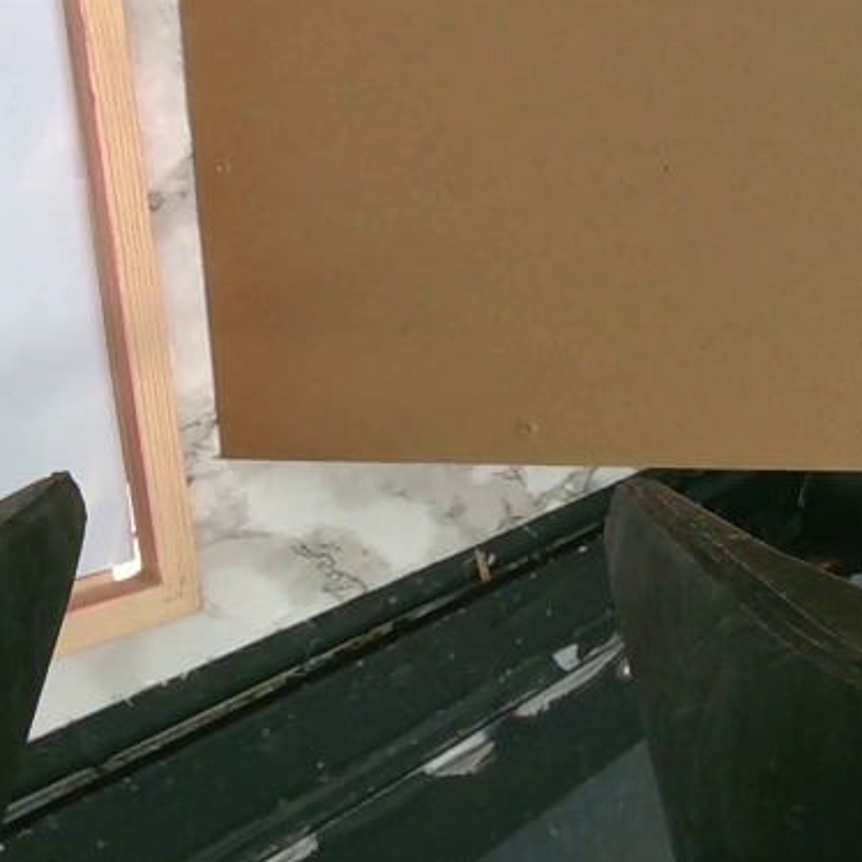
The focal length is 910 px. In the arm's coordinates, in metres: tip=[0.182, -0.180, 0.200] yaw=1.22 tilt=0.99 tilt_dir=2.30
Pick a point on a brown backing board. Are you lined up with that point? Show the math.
Brown backing board: pixel (634, 146)
Where the gripper would land if it went straight down: (40, 425)
Error right in the image ≈ 0.130 m
Error up in the image ≈ 0.083 m
Image right, in the arm's axes = (cos(yaw), sin(yaw)) = (cos(1.22), sin(1.22)) = (0.344, 0.939)
Image up, in the arm's axes = (-sin(yaw), cos(yaw)) = (-0.939, 0.344)
Move = error right · image right + error up · image up = 0.130 · (0.344, 0.939) + 0.083 · (-0.939, 0.344) = (-0.033, 0.151) m
Goal = tip + move = (0.182, -0.180) + (-0.033, 0.151) = (0.149, -0.029) m
Length of the move = √((-0.033)² + 0.151²) = 0.155 m
Lined up (within 0.02 m)? 0.155 ≥ 0.02, so no
